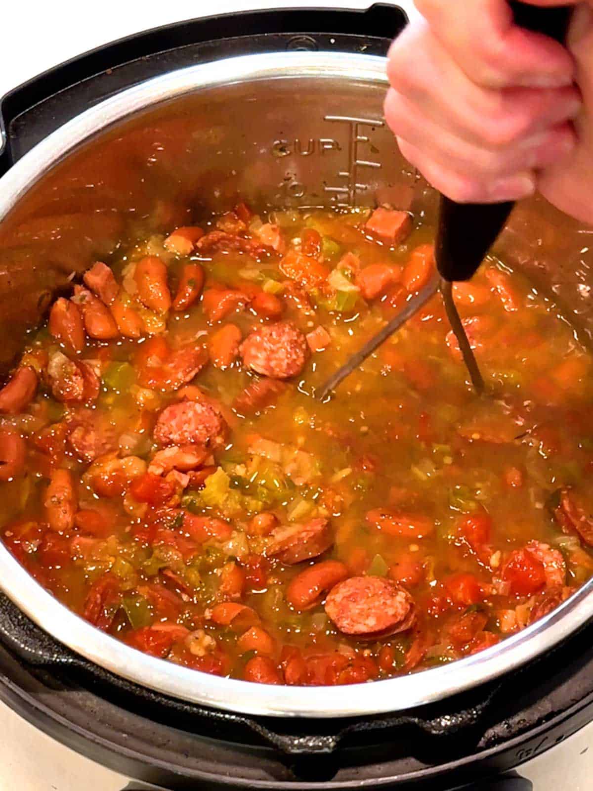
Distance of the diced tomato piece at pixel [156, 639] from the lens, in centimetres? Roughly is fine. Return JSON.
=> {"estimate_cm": 42}
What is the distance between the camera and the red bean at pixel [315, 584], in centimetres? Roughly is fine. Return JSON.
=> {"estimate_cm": 43}
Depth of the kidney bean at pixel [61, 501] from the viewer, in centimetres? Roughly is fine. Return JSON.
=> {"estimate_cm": 45}
